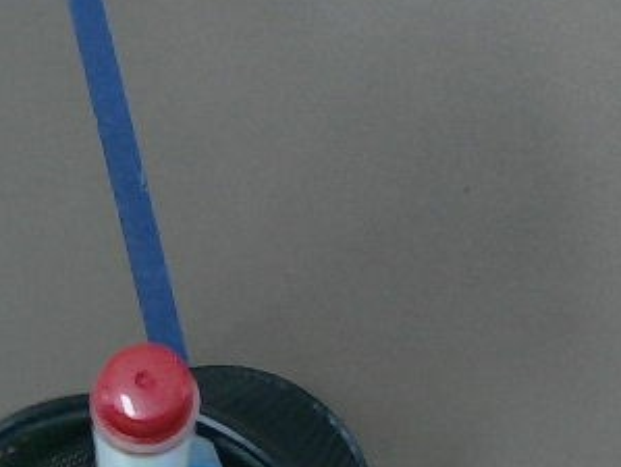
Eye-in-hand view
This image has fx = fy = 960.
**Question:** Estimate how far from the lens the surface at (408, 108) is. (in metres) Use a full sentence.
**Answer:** The surface at (408, 108) sits 0.257 m from the camera.

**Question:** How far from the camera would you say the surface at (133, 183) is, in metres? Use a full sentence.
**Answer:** The depth of the surface at (133, 183) is 0.265 m.

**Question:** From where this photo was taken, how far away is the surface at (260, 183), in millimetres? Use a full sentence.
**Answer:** The distance from the camera to the surface at (260, 183) is 261 mm.

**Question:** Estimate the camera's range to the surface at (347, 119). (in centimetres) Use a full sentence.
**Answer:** Looking through the camera, the surface at (347, 119) is about 25.9 cm away.

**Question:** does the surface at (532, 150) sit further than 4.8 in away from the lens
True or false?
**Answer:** True

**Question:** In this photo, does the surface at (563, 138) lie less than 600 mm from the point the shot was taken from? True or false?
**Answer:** True

